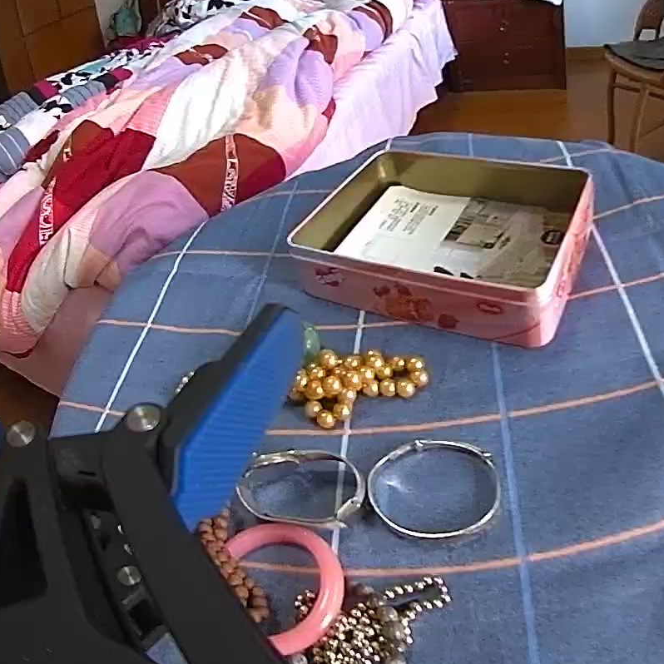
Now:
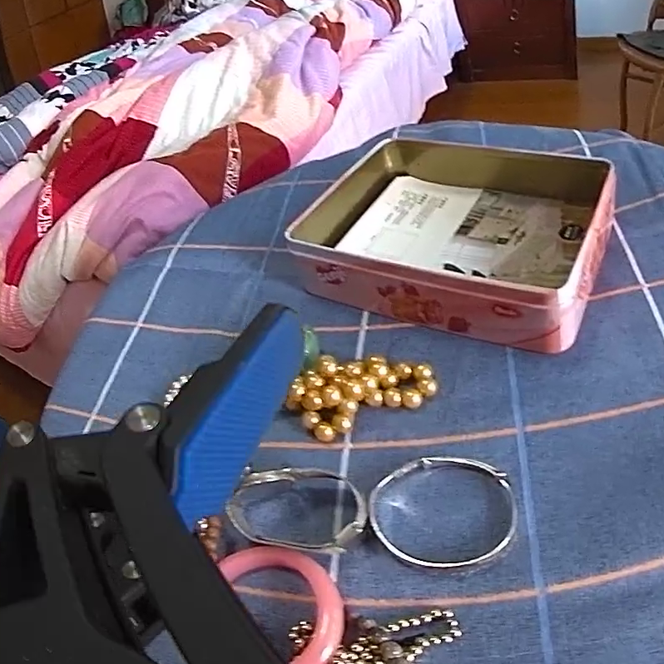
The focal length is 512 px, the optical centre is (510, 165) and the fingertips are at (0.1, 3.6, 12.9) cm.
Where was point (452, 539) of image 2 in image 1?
[442, 514]
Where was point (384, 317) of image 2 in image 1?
[379, 315]
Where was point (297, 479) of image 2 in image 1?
[301, 462]
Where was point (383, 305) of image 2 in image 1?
[378, 305]
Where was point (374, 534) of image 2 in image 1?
[371, 509]
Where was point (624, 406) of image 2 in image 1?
[598, 394]
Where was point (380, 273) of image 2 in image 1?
[376, 274]
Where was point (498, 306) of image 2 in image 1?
[484, 304]
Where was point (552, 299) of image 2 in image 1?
[531, 297]
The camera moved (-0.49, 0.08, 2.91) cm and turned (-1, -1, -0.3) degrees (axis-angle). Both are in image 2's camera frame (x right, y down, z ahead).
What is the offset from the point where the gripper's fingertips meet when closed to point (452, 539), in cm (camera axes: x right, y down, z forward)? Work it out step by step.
Same point in image 1: (442, 514)
Lens distortion: too large to triangulate
Depth by eye ≈ 18.1 cm
Right of the camera ≈ -2.6 cm
Down from the camera ≈ 16.6 cm
From the fingertips = (right, down, depth) - fingertips = (-2.6, 16.6, 18.1) - (0.1, 3.6, 12.9) = (-2.7, 13.0, 5.2) cm
If I closed now, would that point be between the fingertips? no
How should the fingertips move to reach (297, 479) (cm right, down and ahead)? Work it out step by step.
Same point in image 1: (301, 462)
Lens distortion: too large to triangulate
Depth by eye ≈ 20.8 cm
Right of the camera ≈ -10.9 cm
Down from the camera ≈ 16.0 cm
From the fingertips = (right, down, depth) - fingertips = (-10.9, 16.0, 20.8) - (0.1, 3.6, 12.9) = (-11.0, 12.4, 7.9) cm
If I closed now, would that point be between the fingertips? no
